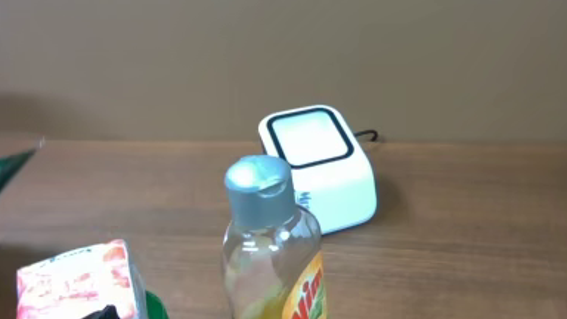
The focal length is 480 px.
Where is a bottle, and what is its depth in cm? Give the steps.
Position in the image: (272, 263)
Edge pixels: (229, 298), (324, 286)
Span in pixels = √((324 - 229)² + (298 - 286)²) = 96 px
True span ≈ 4.8 cm
Depth = focal length · true span / span in pixels = 480 · 4.8 / 96 = 24.0 cm
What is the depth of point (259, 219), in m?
0.22
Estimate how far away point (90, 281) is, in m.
0.24
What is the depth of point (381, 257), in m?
0.42
